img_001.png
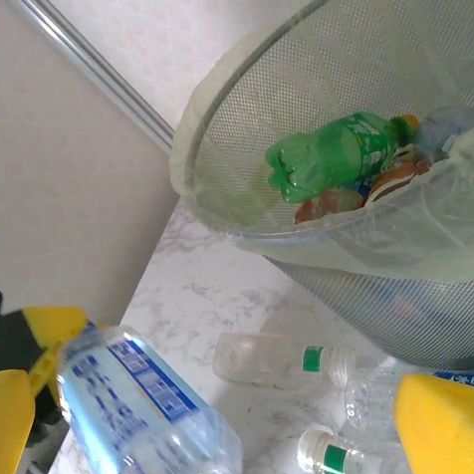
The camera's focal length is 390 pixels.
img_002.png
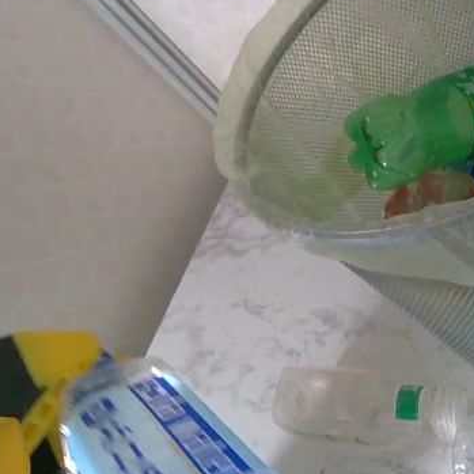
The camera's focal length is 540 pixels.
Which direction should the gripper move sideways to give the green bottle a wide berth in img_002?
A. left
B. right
A.

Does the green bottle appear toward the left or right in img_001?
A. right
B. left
A.

